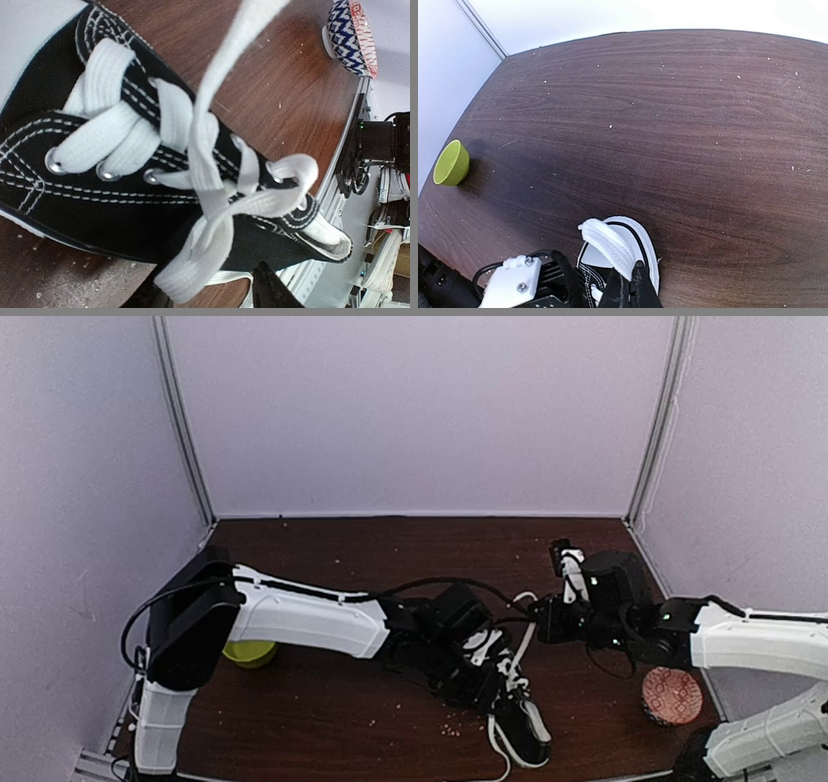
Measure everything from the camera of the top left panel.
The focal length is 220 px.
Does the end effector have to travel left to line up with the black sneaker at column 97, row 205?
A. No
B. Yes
B
